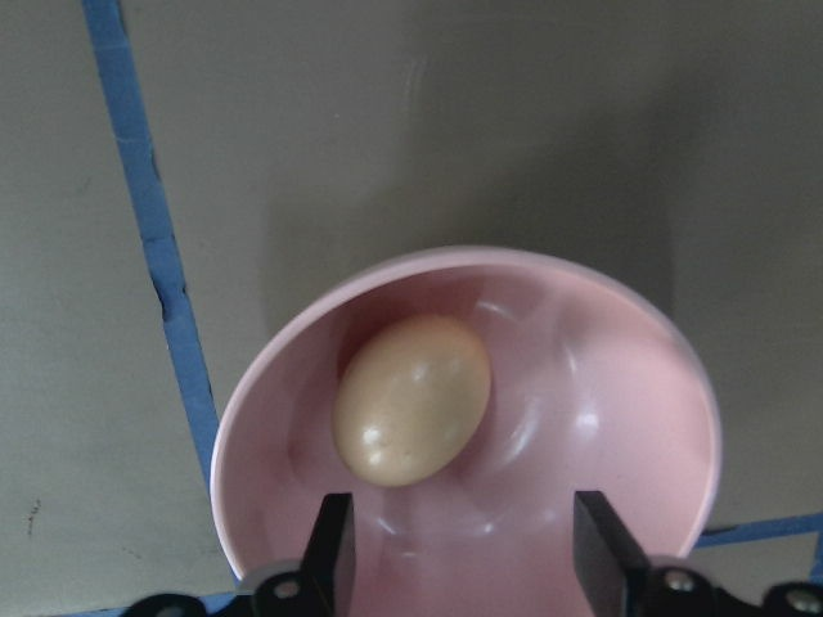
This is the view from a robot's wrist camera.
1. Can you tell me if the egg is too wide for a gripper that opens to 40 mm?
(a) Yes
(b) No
(a) Yes
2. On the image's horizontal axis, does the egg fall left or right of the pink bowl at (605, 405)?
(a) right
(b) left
(b) left
